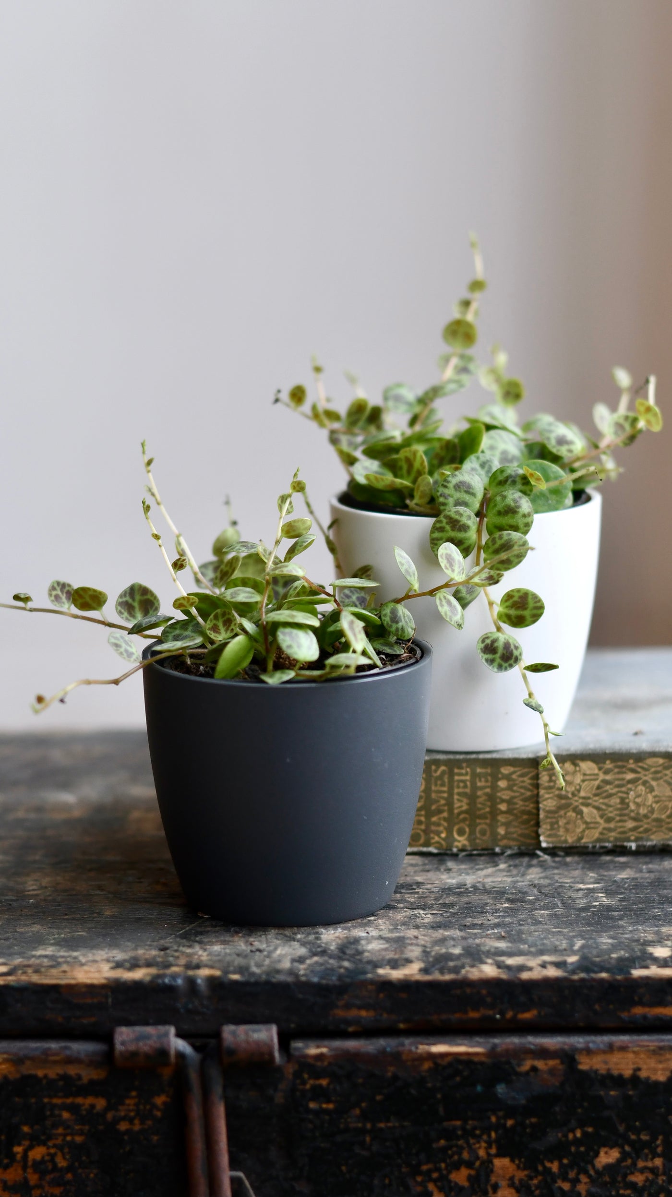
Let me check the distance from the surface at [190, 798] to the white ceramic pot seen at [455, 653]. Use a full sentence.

The distance from the surface at [190, 798] to the white ceramic pot seen at [455, 653] is 0.094 m.

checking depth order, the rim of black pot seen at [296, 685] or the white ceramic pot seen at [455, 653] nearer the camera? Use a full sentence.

Looking at the rim of black pot seen at [296, 685] and the white ceramic pot seen at [455, 653], the camera sits closer to the rim of black pot.

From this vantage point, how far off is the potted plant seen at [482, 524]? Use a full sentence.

The potted plant seen at [482, 524] has a depth from the camera of 0.436 m.

